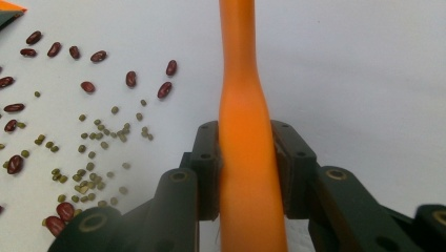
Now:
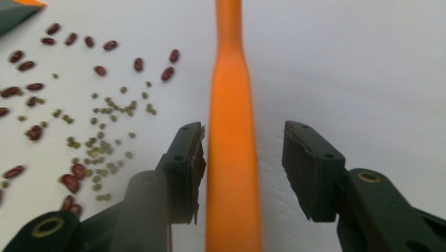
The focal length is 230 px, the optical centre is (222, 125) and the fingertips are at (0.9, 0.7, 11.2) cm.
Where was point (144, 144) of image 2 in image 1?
[141, 176]
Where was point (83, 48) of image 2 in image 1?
[68, 61]
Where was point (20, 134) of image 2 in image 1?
[0, 167]
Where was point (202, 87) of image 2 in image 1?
[205, 105]
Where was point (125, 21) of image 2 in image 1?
[115, 27]
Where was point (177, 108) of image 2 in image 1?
[177, 132]
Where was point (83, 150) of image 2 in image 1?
[71, 185]
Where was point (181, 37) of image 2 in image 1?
[180, 44]
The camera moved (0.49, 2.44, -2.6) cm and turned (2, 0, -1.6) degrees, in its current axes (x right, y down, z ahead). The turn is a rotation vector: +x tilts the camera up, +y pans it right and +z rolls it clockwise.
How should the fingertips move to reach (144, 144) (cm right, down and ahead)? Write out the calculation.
Match in image 1: (141, 176)
Lens distortion: small
With the camera's turn undone = (141, 176) rotated by (-2, 0, 1.6) degrees = (139, 182)
Parallax in y = 182 - 144 = 38 px
Pixels from centre = 182 - 125 = 57 px
Depth = (focal length · move down - pixels from centre · move ahead) / parallax = (230 · 2.44 - 57 · (-2.6)) / 38 = (561.2 - (-148.2)) / 38 = 709.4 / 38 = 18.7 cm
Right of the camera = (x - centre x) · depth / focal length = (144 - 222) · 18.7 / 230 = -6.3 cm
Down from the camera = (y - centre y) · depth / focal length = (144 - 125) · 18.7 / 230 = 1.5 cm
Offset = (right, down, depth) - fingertips = (-6.3, 1.5, 18.7) - (0.9, 0.7, 11.2) = (-7.2, 0.8, 7.5) cm
Between the fingers? no
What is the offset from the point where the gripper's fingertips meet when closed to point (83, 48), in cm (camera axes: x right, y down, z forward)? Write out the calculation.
Match in image 1: (68, 61)
Lens distortion: small
With the camera's turn undone = (68, 61) rotated by (-2, 0, 1.6) degrees = (71, 65)
Parallax in y = 65 - 48 = 17 px
Pixels from centre = 65 - 125 = -60 px
Depth = (focal length · move down - pixels from centre · move ahead) / parallax = (230 · 2.44 - (-60) · (-2.6)) / 17 = (561.2 - 156) / 17 = 405.2 / 17 = 23.8 cm
Right of the camera ≈ -14.6 cm
Down from the camera ≈ -8.1 cm
Offset = (right, down, depth) - fingertips = (-14.6, -8.1, 23.8) - (0.9, 0.7, 11.2) = (-15.5, -8.8, 12.6) cm
Between the fingers? no
